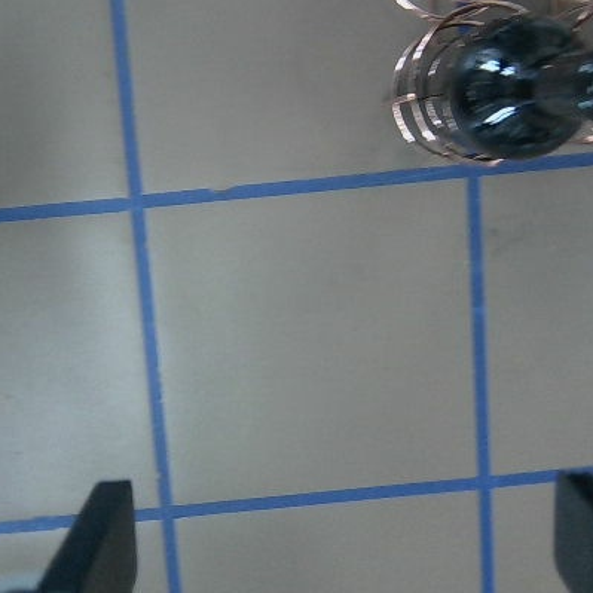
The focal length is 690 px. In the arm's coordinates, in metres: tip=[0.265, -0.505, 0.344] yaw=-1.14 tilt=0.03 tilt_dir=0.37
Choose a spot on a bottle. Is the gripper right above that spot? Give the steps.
Bottle: at (525, 86)
Going straight down, the gripper lands at: (306, 283)
Gap right in the picture ≈ 0.093 m
Gap up in the picture ≈ 0.114 m
Picture right, in the arm's axes = (cos(yaw), sin(yaw)) = (cos(-1.14), sin(-1.14)) = (0.418, -0.909)
Picture up, in the arm's axes = (-sin(yaw), cos(yaw)) = (0.909, 0.418)
Move = gap right × picture right + gap up × picture up = 0.093 × (0.418, -0.909) + 0.114 × (0.909, 0.418) = (0.143, -0.037) m
New position = tip + move = (0.265, -0.505) + (0.143, -0.037) = (0.408, -0.542) m
Length of the move = √(0.143² + (-0.037)²) = 0.148 m
Lined up (within 0.02 m)? 0.148 ≥ 0.02, so no
